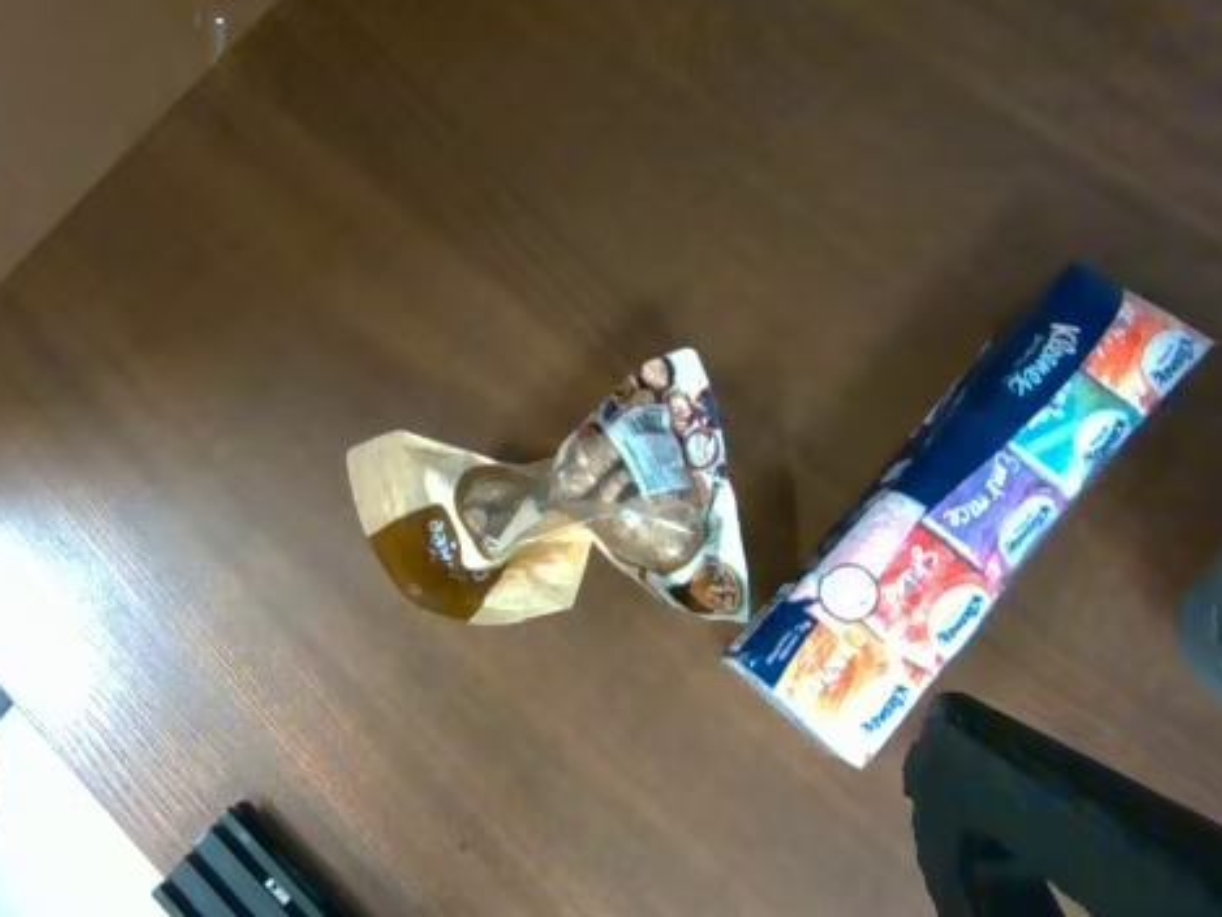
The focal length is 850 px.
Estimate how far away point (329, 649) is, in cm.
48.7
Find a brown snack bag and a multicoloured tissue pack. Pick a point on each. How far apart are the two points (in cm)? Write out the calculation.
Brown snack bag: at (480, 527), depth ≈ 44.2 cm
Multicoloured tissue pack: at (863, 629), depth ≈ 39.7 cm
Gap across the image ≈ 18.6 cm
Depth gap = 44.2 − 39.7 = 4.5 cm
Straight-line distance = √(gap across the image² + depth gap²) = √(18.6² + 4.5²) = 19.1 cm
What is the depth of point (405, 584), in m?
0.434
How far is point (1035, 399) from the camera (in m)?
0.404
